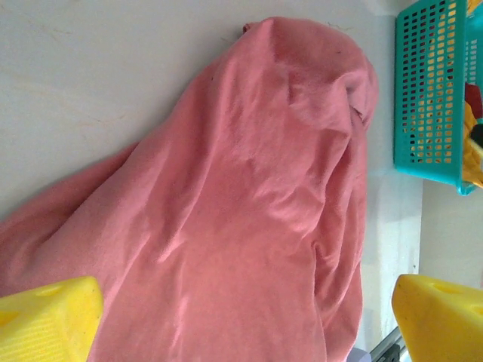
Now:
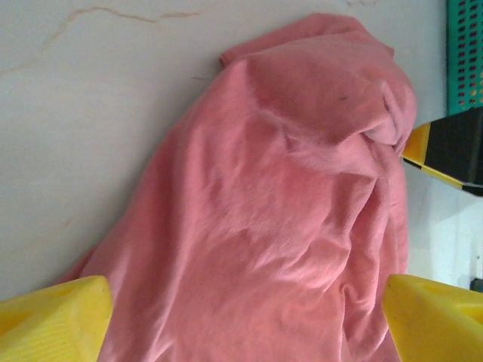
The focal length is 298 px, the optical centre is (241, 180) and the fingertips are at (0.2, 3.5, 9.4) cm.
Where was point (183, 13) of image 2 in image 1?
out of view
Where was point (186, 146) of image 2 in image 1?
[223, 73]
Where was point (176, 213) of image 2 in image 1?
[207, 128]
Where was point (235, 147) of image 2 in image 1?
[255, 86]
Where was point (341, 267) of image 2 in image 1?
[316, 217]
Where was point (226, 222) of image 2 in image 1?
[238, 149]
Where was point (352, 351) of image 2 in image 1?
[318, 305]
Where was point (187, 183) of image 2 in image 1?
[218, 104]
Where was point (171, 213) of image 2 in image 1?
[204, 125]
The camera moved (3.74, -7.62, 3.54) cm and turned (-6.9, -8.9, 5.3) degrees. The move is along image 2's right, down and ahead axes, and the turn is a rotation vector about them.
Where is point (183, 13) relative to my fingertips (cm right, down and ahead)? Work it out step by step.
Match in image 1: out of view, so can't triangulate
Depth ≈ 17.5 cm
Right of the camera ≈ -3.5 cm
Down from the camera ≈ -10.0 cm
From the fingertips = (right, down, depth) − fingertips = (-3.5, -10.0, 17.5) − (0.2, 3.5, 9.4) = (-3.7, -13.5, 8.1) cm
Between the fingers? no
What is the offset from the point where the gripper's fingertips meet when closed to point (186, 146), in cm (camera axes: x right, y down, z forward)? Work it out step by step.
Match in image 1: (223, 73)
Lens distortion: small
With the camera's turn undone = (223, 73) rotated by (6.9, 8.9, -5.3) degrees = (258, 31)
Shift in y = 31 − 146 = -115 px
Pixels from centre = 31 − 180 = -149 px
Depth = (focal length × move down − pixels from centre × move ahead) / shift = (298 × (-7.62) − (-149) × 3.54) / (-115) = (-2270.76 − (-527.46)) / (-115) = -1743.3 / (-115) = 15.2 cm
Right of the camera = (x − centre x) × depth / focal length = (186 − 241) × 15.2 / 298 = -2.8 cm
Down from the camera = (y − centre y) × depth / focal length = (146 − 180) × 15.2 / 298 = -1.7 cm
From the fingertips = (right, down, depth) − fingertips = (-2.8, -1.7, 15.2) − (0.2, 3.5, 9.4) = (-3.0, -5.2, 5.8) cm
Between the fingers? no
